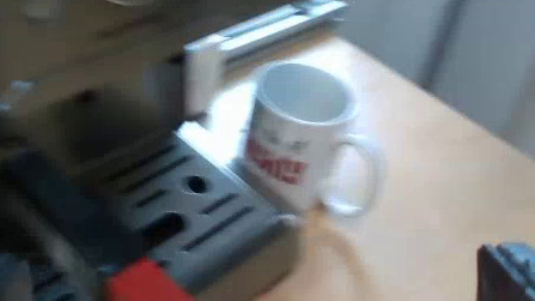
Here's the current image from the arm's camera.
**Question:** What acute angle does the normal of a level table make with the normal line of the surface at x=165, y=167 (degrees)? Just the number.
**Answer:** 0

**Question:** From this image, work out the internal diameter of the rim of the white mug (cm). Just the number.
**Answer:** 8

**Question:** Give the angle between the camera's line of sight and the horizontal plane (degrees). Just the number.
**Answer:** 39

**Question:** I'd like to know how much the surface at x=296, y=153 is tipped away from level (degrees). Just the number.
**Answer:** 87

